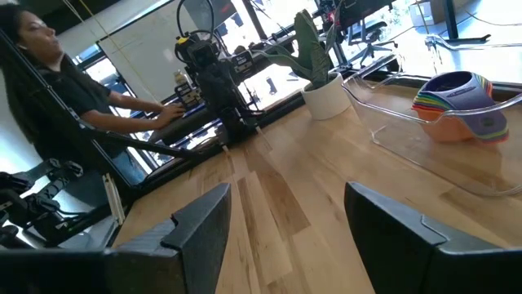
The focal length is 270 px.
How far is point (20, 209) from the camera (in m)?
0.705
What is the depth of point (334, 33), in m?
0.556
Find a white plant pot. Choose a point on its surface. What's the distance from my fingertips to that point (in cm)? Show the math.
Where the fingertips would meet: pixel (291, 193), depth ≈ 10.9 cm
White plant pot: pixel (327, 100), depth ≈ 58.4 cm
Ahead = object depth - fingertip depth = 58.4 - 10.9 = 47.5 cm
Right of the fingertips ≈ 12.5 cm
Down from the fingertips ≈ -12.3 cm
Straight-line distance = √(ahead² + right² + down²) = √(47.5² + 12.5² + (-12.3)²) = 50.6 cm
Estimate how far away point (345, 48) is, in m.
3.446
